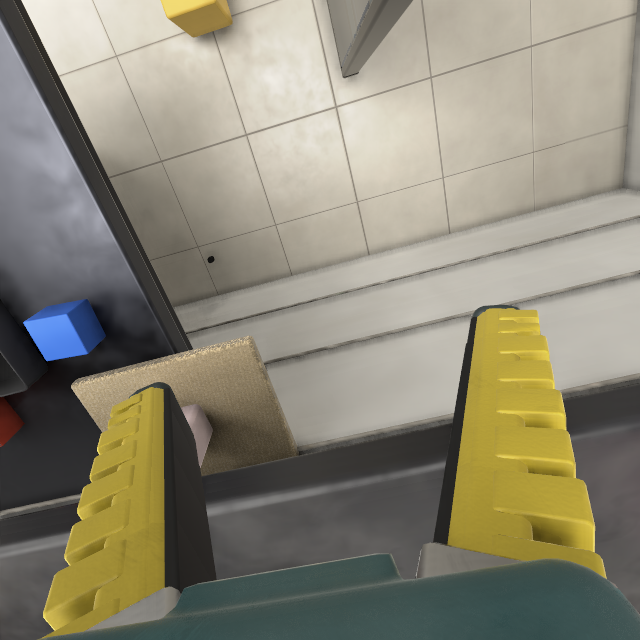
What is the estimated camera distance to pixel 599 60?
115.2 centimetres

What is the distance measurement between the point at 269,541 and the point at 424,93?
4.371ft

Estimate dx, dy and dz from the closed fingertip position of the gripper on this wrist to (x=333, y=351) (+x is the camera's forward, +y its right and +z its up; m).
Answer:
(0.744, 0.030, -0.052)

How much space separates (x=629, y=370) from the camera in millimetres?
595

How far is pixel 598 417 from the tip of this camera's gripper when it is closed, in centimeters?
13.0

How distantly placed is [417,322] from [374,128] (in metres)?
0.71

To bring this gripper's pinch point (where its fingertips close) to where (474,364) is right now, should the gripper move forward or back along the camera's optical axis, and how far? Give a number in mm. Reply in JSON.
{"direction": "back", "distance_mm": 40}

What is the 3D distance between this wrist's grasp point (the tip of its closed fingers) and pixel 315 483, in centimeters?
7.1

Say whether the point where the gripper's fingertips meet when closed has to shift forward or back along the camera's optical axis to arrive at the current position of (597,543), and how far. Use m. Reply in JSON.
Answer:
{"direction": "forward", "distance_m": 0.062}

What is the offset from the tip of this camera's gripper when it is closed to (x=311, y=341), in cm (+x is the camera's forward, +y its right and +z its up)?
(81.5, -2.2, -3.2)

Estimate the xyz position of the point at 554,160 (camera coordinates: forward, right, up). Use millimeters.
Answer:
(1277, 789, 536)

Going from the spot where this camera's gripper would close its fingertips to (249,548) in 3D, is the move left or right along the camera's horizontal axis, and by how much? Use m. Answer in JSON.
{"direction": "left", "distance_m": 0.038}

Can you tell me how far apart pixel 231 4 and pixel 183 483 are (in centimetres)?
137.7

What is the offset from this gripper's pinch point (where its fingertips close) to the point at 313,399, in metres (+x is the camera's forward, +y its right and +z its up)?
(0.607, -0.014, -0.134)

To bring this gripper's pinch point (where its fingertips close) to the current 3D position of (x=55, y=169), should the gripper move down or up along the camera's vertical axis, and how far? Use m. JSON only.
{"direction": "up", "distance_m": 0.198}

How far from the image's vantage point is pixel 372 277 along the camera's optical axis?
121.5 centimetres

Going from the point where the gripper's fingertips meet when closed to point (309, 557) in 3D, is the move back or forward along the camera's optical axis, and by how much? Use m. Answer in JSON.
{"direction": "forward", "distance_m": 0.064}

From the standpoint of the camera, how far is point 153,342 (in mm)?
550

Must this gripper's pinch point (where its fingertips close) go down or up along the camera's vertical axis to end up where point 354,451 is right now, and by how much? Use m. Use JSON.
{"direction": "down", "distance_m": 0.045}

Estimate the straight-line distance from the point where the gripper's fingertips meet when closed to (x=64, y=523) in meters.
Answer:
0.17
